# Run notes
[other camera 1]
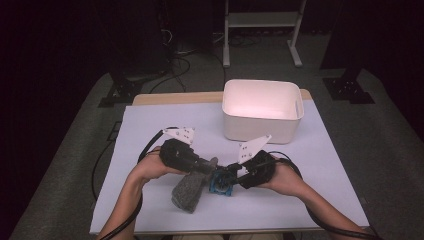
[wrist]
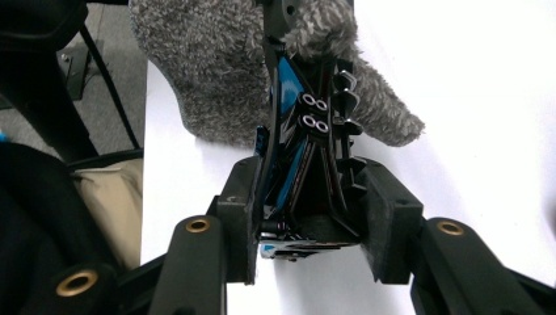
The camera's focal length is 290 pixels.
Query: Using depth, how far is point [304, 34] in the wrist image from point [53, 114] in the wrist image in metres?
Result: Approx. 0.46 m.
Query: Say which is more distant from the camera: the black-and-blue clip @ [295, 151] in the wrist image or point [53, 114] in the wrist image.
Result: Point [53, 114] in the wrist image.
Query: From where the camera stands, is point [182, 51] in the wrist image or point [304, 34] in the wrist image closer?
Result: Point [304, 34] in the wrist image.
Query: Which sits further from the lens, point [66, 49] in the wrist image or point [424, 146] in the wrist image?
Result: Point [66, 49] in the wrist image.
